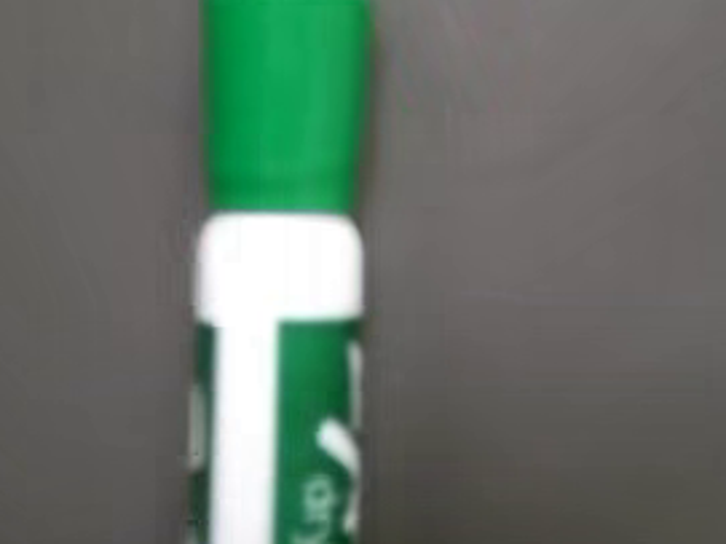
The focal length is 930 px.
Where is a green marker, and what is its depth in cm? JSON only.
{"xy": [282, 427], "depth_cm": 10.3}
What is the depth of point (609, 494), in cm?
11.8
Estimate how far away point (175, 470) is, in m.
0.124
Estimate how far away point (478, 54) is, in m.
0.117
